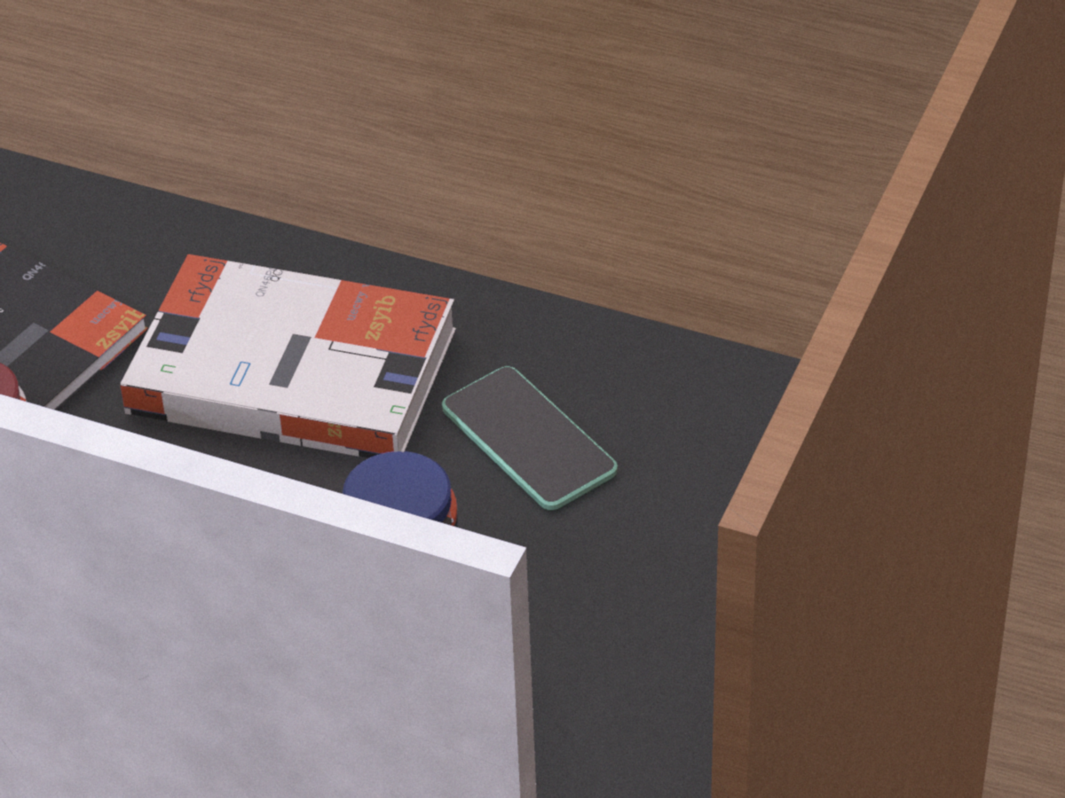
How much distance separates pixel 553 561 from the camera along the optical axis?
7.180 feet

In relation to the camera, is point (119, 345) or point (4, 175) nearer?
point (119, 345)

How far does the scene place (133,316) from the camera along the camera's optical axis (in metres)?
2.363

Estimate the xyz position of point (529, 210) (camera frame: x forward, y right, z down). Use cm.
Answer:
(370.4, -0.4, -23.4)

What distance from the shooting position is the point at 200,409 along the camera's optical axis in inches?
89.79

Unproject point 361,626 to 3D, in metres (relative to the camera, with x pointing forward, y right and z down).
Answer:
(1.470, -0.084, 0.112)

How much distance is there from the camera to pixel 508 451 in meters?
2.257

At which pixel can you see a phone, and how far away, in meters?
(529, 438), 2.266 meters

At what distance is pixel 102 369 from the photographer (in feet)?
7.686

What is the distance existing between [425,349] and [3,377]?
1.076ft

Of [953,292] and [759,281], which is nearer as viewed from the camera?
[953,292]

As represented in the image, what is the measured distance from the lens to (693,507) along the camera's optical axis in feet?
7.293

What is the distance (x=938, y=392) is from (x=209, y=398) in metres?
0.651

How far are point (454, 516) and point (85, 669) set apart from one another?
1.607ft

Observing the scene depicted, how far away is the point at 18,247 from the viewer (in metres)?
2.447

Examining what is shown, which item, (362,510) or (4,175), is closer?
(362,510)

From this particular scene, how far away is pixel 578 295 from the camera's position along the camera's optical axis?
3.593 m

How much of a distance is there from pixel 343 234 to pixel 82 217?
122.0 centimetres
